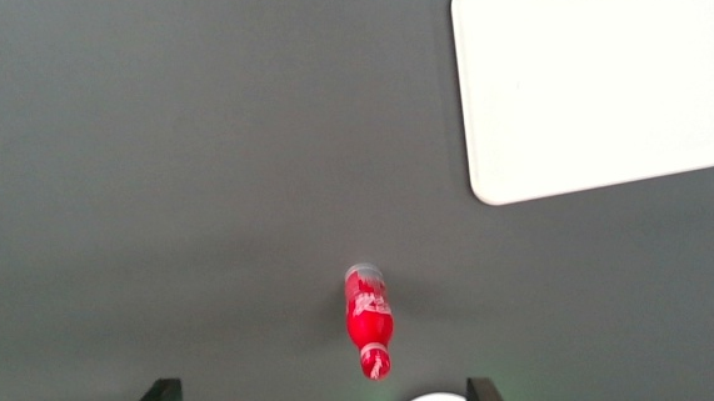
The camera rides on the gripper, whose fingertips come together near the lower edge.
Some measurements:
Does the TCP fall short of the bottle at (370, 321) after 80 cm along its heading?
no
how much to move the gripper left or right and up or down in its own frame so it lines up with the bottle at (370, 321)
Shift 30 mm to the right and 96 mm down.
